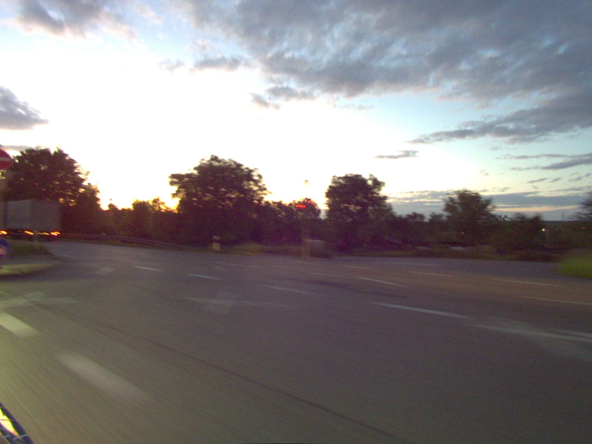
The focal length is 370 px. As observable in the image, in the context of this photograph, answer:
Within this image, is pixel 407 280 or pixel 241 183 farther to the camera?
pixel 241 183

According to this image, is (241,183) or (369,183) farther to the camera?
(369,183)

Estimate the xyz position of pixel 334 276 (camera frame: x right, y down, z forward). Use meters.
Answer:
(1.25, 1.71, 12.03)

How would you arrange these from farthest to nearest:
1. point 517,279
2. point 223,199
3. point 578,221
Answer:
point 578,221, point 223,199, point 517,279

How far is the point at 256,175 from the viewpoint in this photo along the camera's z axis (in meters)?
50.9

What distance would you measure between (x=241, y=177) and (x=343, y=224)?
33.0 metres

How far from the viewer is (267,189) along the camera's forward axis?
50.0 meters

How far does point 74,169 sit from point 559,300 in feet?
185

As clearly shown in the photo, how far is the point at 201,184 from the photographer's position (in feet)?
92.2

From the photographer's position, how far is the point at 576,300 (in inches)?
324

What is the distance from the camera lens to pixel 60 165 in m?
49.9

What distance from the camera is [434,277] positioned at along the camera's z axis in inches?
497

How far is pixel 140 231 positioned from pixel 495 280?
54437mm

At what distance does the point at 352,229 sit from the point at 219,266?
1872 inches

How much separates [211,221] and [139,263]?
19189mm

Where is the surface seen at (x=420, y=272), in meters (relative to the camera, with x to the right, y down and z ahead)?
(4.71, 1.87, 14.12)

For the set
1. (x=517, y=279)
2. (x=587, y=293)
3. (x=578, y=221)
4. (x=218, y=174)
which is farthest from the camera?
(x=578, y=221)

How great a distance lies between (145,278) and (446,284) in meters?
8.45

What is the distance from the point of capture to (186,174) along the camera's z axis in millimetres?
30177

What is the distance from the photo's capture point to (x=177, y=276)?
10415 mm

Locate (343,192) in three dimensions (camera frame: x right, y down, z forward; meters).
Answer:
(7.77, -4.72, 60.89)

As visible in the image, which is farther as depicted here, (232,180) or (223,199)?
(223,199)

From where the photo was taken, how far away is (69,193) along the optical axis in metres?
47.5
